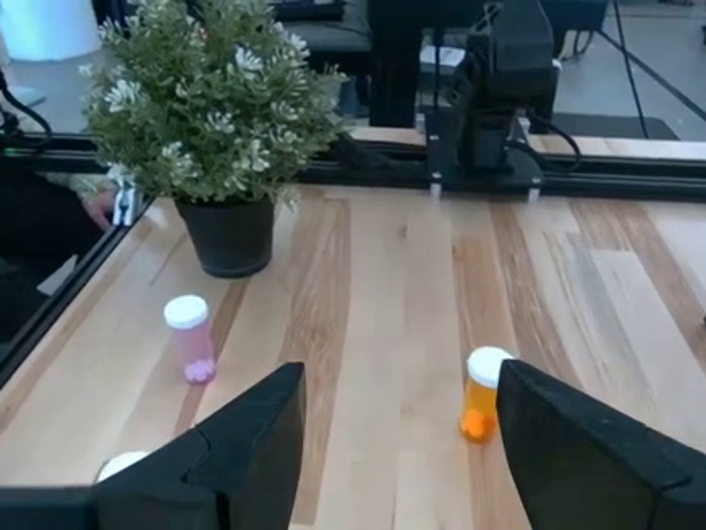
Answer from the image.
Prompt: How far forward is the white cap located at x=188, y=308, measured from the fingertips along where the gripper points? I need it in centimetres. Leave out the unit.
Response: 21.6

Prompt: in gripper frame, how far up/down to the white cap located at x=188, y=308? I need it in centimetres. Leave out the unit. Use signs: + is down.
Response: 7.1

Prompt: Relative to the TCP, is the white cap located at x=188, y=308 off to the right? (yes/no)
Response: no

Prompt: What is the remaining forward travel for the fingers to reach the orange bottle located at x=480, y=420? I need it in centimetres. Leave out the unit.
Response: 18.0

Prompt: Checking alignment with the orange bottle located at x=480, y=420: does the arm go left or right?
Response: right

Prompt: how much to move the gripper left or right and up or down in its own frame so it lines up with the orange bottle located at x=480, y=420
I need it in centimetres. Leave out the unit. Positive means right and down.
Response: 6.5, 13.0

